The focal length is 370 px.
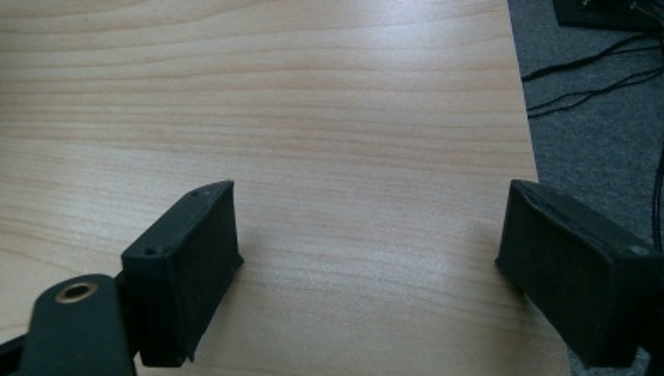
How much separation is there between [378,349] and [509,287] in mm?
41

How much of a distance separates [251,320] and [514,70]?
0.428 feet

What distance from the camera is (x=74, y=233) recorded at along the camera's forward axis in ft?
0.37

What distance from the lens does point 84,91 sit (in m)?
0.14

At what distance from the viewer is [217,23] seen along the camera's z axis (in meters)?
0.16

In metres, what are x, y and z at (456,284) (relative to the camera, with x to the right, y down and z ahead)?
(0.035, 0.027, 0.105)

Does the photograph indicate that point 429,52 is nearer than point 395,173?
No

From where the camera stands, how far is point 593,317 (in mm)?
65

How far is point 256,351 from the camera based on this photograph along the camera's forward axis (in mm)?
98

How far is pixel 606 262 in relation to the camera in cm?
6.1

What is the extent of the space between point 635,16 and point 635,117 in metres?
0.42

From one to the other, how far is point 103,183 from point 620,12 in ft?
5.01

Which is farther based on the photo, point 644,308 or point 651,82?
point 651,82

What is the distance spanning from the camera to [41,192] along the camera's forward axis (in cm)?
12.0

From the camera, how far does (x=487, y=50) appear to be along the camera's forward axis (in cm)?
14.7

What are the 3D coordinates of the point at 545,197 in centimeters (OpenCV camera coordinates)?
(4.7, 0.2, 8.0)

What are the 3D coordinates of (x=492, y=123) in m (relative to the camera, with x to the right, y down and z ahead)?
(0.057, -0.023, 0.131)

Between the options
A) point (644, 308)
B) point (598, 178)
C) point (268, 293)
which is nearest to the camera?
point (644, 308)

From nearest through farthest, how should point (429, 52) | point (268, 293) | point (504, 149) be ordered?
point (268, 293) → point (504, 149) → point (429, 52)

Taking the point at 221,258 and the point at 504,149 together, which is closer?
the point at 221,258

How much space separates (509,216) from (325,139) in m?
0.07

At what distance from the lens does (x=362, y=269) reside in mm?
107

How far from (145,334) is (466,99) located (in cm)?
12.3
